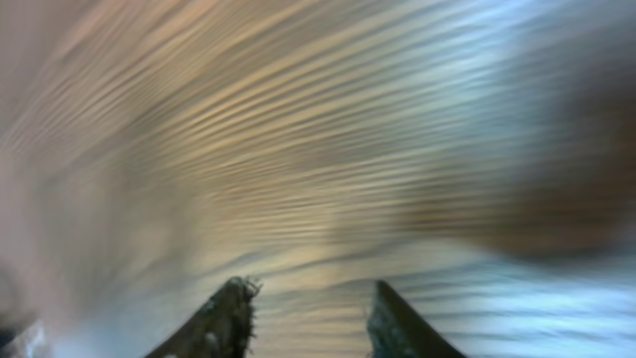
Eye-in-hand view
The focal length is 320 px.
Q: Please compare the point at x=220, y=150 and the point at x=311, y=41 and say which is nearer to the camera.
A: point at x=311, y=41
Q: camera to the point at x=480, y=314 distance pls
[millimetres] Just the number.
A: 109
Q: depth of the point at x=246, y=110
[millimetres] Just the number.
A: 147
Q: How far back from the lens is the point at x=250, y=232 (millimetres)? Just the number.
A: 171
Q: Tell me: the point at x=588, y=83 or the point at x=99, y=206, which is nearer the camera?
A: point at x=588, y=83
